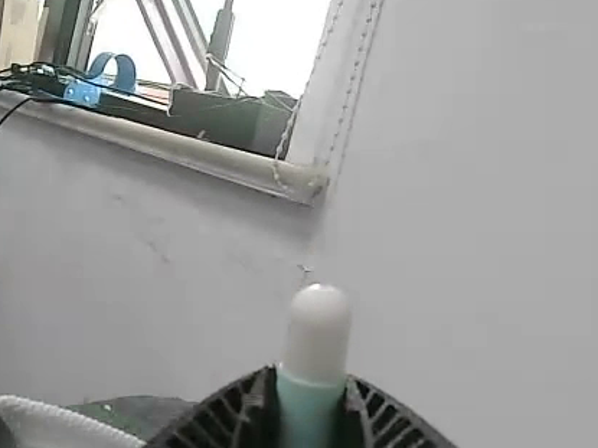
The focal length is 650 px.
Of the spot at pixel column 497, row 74 and the spot at pixel column 48, row 248, which one is farther from the camera?
the spot at pixel column 48, row 248
Camera-to-spot at pixel column 88, row 160 range in cm? Round it.
95 cm
distance camera the spot at pixel column 213, row 350
Use cm. Round it.
70 cm
